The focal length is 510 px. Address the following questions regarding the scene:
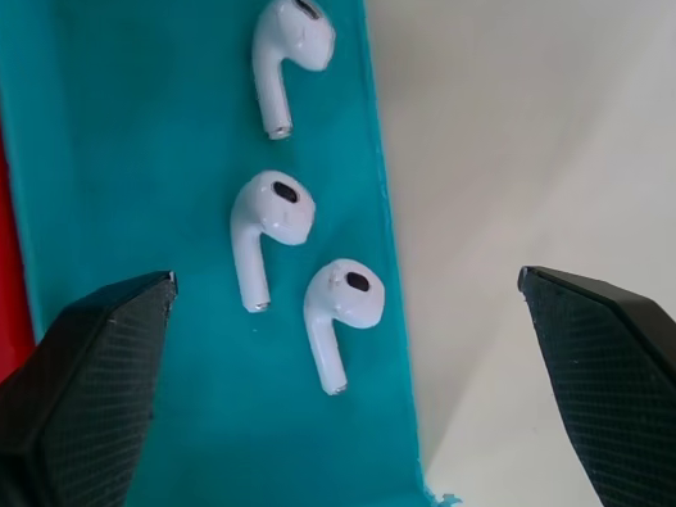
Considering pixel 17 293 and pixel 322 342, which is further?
pixel 322 342

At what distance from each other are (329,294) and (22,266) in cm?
7.2

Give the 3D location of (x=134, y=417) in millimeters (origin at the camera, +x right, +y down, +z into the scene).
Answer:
(-32, 26, 78)

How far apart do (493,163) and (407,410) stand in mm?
79

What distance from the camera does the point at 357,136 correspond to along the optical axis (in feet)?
0.47

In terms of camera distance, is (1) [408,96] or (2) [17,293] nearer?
(2) [17,293]

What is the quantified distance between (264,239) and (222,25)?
58 millimetres

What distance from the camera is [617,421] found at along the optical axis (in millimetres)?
73

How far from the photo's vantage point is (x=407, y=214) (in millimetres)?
150

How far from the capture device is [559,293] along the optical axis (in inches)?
3.52

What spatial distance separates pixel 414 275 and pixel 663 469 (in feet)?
0.30

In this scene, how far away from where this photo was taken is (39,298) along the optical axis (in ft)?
0.28

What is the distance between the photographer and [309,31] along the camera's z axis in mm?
122

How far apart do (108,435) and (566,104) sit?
0.15 meters

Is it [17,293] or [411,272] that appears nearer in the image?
[17,293]

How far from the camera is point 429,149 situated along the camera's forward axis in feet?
0.49

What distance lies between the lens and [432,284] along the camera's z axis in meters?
0.15

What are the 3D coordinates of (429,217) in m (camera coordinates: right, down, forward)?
(0.027, -0.011, 0.151)

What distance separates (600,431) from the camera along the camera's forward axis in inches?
3.03

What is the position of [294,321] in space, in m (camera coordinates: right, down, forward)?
(-0.012, 0.019, 0.143)

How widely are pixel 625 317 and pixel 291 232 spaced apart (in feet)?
0.25
